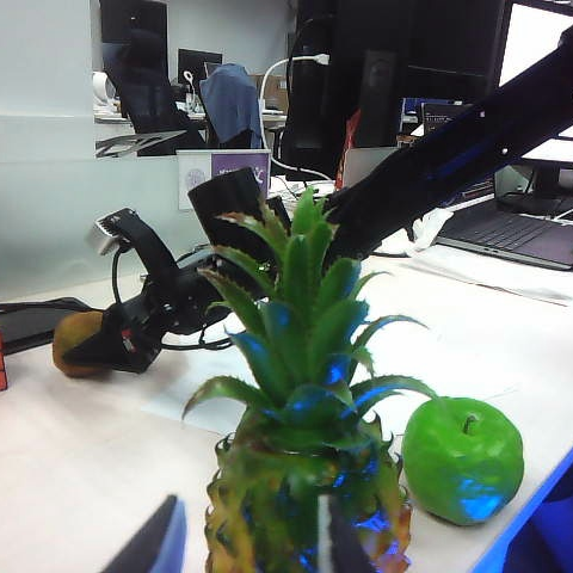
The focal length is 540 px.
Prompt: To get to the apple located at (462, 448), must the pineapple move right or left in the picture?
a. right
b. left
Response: a

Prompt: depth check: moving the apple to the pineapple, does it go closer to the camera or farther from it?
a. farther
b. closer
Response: b

